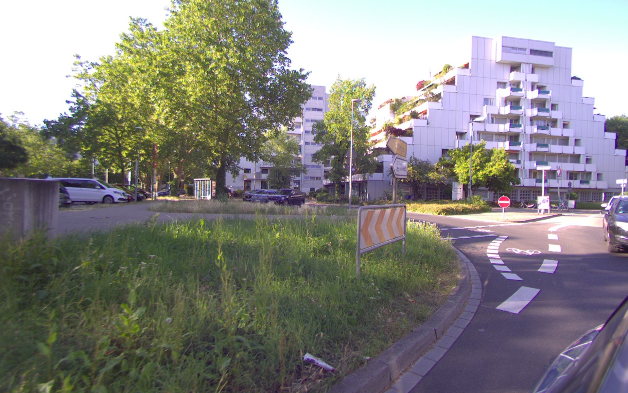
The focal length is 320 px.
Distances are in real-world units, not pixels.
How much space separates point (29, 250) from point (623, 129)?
297 feet

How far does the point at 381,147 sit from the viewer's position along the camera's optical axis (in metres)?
50.9

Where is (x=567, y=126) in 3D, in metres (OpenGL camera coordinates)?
(42.61, 10.46, -53.71)

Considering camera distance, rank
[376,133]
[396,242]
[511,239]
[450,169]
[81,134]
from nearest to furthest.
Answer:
[396,242]
[511,239]
[81,134]
[450,169]
[376,133]

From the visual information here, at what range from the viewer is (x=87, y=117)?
26.7 metres

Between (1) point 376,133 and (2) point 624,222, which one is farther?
(1) point 376,133

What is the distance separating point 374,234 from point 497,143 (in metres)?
55.5

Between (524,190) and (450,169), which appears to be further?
(524,190)

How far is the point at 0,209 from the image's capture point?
4490 mm

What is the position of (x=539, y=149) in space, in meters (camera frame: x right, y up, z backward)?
(37.66, 6.86, -53.21)

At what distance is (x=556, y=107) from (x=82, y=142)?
6798 cm

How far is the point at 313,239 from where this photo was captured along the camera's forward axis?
636cm

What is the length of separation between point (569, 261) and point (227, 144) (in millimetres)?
30392

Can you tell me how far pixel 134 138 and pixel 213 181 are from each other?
9211 mm

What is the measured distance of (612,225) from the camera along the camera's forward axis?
8.63 meters

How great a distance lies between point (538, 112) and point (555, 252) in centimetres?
5545

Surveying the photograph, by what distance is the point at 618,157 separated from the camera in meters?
56.5

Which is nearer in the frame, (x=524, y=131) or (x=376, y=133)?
(x=524, y=131)

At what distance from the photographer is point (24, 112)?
153 ft

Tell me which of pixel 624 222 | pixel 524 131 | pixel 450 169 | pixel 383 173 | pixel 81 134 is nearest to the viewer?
pixel 624 222

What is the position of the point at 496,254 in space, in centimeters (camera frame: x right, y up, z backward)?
(453, -143, -787)

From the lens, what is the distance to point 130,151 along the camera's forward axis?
29.2 meters

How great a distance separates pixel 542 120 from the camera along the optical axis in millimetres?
54583
